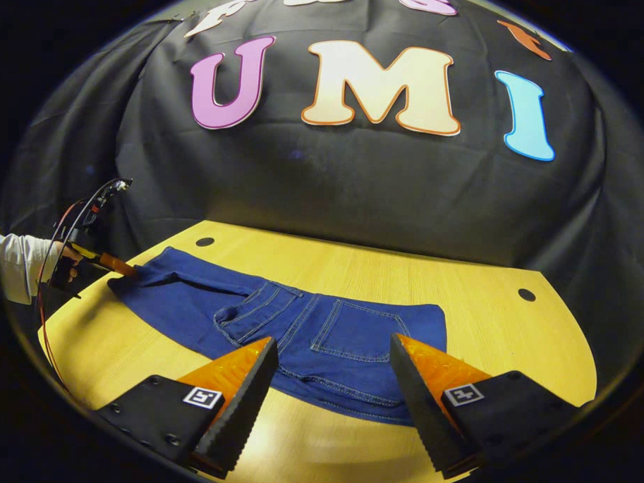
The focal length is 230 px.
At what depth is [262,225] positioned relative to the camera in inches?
24.36

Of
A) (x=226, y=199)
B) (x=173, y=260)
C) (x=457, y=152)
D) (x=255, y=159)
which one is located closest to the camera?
(x=457, y=152)

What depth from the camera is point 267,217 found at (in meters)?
0.600

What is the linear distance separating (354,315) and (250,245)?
35.8 centimetres

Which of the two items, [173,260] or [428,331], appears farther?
[173,260]

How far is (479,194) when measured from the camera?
0.421 m

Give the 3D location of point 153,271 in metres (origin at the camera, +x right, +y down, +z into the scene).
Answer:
(-0.391, 0.077, 0.406)

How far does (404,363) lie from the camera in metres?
0.104

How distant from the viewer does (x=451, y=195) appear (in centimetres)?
44.4

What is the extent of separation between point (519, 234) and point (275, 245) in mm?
662

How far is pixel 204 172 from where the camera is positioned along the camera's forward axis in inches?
22.22

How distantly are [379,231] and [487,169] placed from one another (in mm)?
322

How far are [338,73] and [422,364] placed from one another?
591 millimetres

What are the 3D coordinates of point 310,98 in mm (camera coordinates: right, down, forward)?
(-34, -375, 421)

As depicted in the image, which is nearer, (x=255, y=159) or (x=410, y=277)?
(x=410, y=277)

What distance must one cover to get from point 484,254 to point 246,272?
1.964 ft

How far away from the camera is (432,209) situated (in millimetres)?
473

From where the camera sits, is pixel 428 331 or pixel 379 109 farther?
pixel 379 109

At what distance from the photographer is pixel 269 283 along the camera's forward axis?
379mm

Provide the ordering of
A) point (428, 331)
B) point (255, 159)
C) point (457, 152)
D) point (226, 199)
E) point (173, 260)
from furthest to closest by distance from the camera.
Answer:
point (226, 199) → point (255, 159) → point (173, 260) → point (457, 152) → point (428, 331)

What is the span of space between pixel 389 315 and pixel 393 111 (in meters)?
0.462

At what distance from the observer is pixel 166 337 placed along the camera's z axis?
26.6 centimetres

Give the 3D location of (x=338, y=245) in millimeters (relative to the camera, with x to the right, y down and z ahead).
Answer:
(43, 11, 589)
